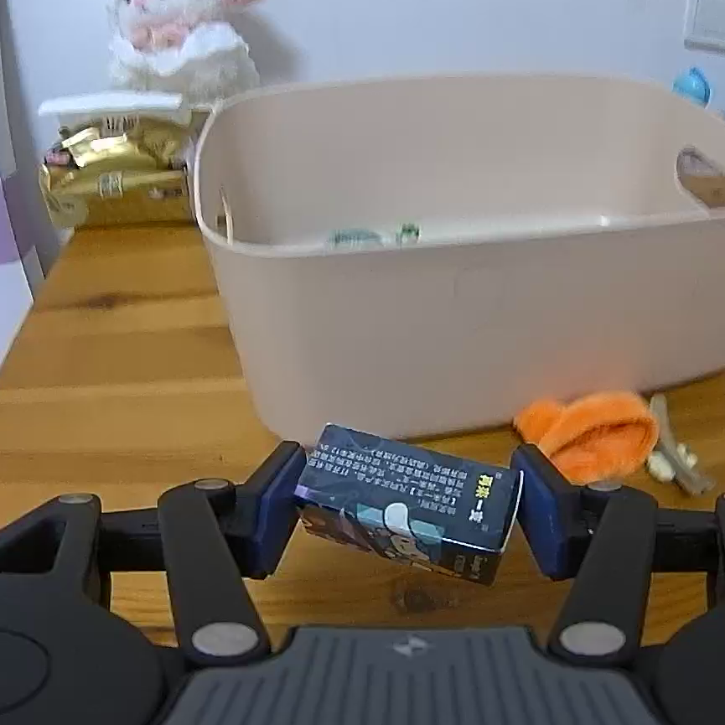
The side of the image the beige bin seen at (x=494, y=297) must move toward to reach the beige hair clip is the right.
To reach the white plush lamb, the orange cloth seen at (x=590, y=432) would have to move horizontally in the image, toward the left.
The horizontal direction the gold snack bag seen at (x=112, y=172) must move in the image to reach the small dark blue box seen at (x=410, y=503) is right.
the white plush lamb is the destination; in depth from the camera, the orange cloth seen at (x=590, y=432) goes farther
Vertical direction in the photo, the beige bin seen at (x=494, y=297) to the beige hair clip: down.
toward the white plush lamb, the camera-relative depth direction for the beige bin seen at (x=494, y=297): farther
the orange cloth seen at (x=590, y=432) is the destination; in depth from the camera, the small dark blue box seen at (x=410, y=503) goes farther
